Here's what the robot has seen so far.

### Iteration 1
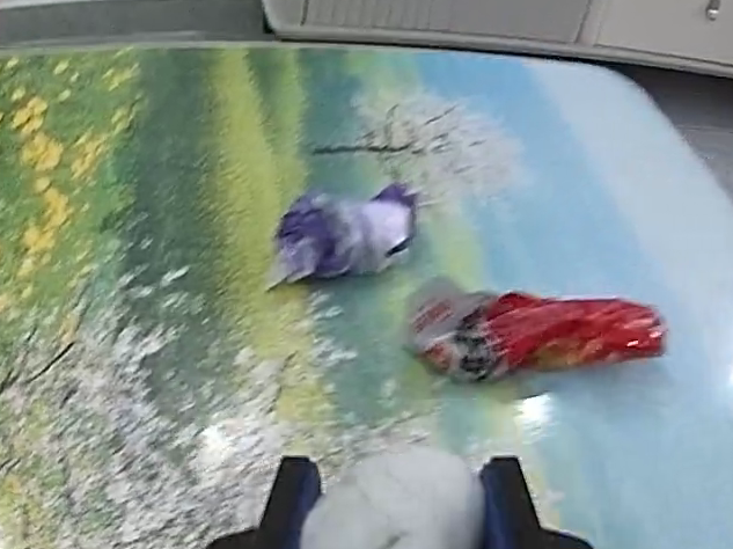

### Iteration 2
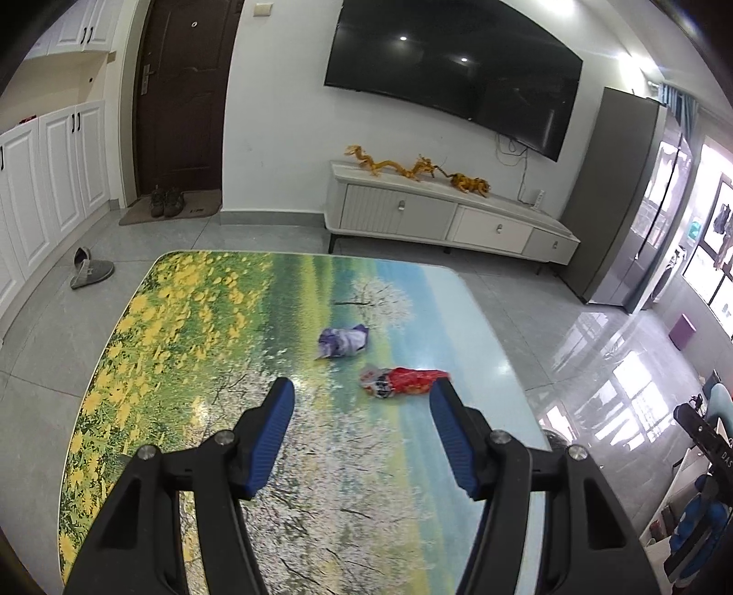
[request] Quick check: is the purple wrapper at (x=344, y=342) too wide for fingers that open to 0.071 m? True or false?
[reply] False.
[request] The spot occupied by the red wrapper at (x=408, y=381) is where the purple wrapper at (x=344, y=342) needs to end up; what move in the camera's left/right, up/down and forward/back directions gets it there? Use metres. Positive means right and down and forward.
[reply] (0.072, 0.044, -0.016)
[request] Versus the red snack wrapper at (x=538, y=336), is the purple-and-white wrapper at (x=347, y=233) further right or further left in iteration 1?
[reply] left
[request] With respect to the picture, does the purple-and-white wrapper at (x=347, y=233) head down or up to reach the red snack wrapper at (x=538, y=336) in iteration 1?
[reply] down
